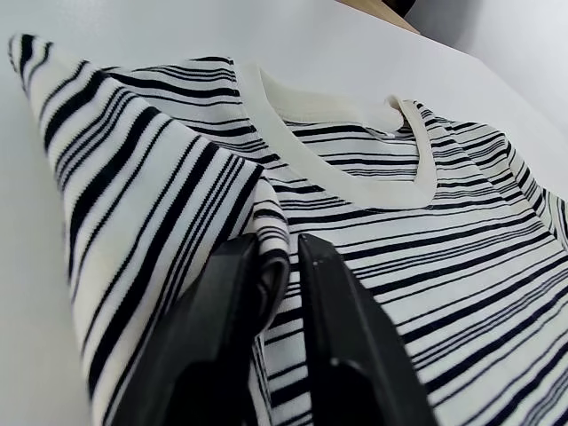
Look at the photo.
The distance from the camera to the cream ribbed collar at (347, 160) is 6.7 inches.
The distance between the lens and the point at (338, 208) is 5.5 inches.
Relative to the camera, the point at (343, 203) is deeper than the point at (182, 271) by 2.2 inches.
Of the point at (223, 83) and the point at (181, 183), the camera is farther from the point at (223, 83).
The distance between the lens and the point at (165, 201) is 3.7 inches.
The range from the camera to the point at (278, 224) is 4.0 inches.
